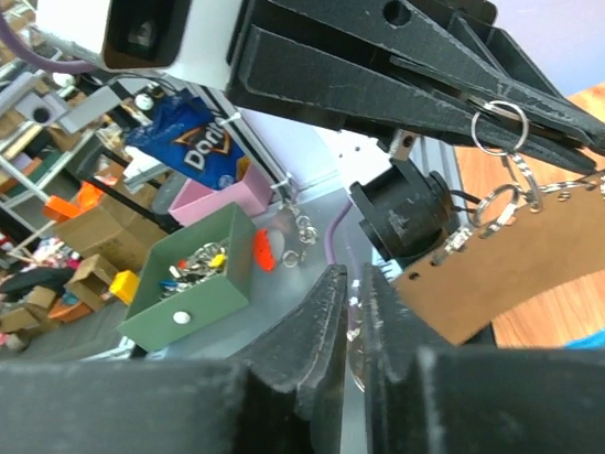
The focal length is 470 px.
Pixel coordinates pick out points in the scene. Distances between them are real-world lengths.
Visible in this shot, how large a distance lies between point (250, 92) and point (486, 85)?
0.08 m

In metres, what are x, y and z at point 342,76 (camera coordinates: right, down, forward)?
(0.014, -0.052, 0.161)

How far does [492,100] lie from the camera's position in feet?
0.48

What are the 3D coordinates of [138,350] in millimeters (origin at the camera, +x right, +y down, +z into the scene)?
(-240, 183, 731)

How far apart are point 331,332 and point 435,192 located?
35.7cm

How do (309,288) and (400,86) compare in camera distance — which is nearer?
(400,86)

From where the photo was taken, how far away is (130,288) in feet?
9.30

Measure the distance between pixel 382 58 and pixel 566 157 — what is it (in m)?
0.07

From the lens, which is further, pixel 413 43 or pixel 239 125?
pixel 239 125

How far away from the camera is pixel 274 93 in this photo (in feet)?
0.54

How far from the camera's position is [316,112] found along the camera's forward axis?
0.610 feet

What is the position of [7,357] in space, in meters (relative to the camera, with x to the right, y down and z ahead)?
(-1.864, 0.828, 3.229)

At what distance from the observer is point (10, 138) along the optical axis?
13.326ft

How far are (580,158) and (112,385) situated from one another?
5.99 inches

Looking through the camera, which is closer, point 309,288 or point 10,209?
point 309,288

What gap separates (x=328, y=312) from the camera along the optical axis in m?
0.10

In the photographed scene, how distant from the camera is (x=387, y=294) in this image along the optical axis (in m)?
0.11

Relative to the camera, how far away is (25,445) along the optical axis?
0.03m

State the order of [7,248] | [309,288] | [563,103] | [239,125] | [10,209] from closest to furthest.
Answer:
[563,103], [309,288], [239,125], [10,209], [7,248]

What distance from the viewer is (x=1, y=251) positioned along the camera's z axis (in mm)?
4508

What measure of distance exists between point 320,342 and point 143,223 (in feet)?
9.91

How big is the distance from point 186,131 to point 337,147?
39.7 cm

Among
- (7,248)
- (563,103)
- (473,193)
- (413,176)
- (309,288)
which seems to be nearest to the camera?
(563,103)
